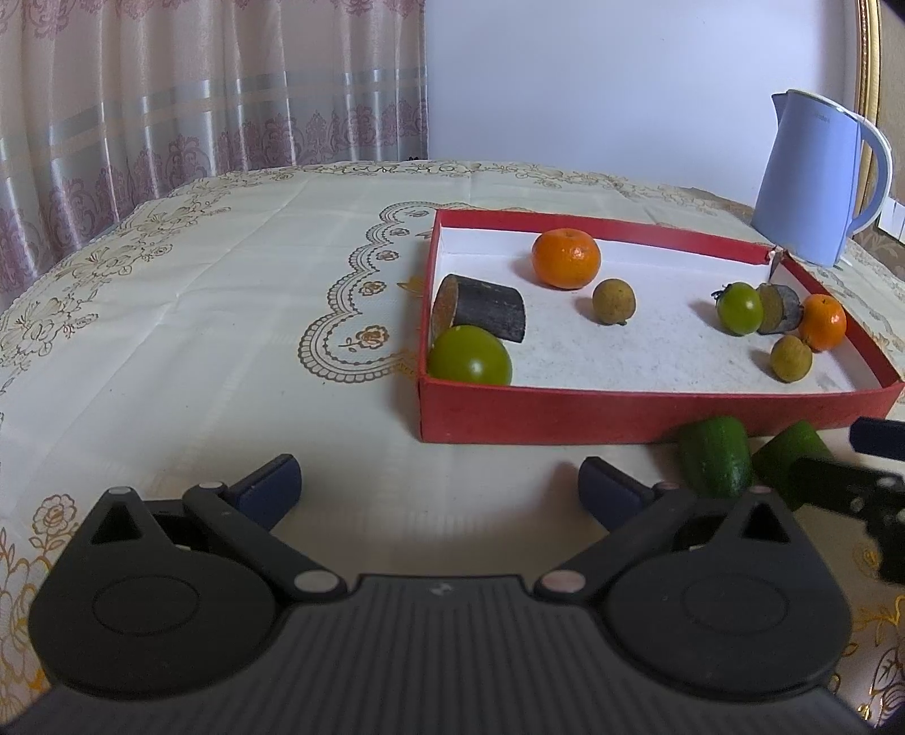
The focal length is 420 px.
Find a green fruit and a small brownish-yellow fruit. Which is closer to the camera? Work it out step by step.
Green fruit: at (466, 353), depth ≈ 16.4 cm
Small brownish-yellow fruit: at (614, 297), depth ≈ 22.5 cm
Compare the depths: 16.4 < 22.5
Closer to the camera: green fruit
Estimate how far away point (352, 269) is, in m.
0.294
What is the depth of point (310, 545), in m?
0.131
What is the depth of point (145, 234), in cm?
38.7
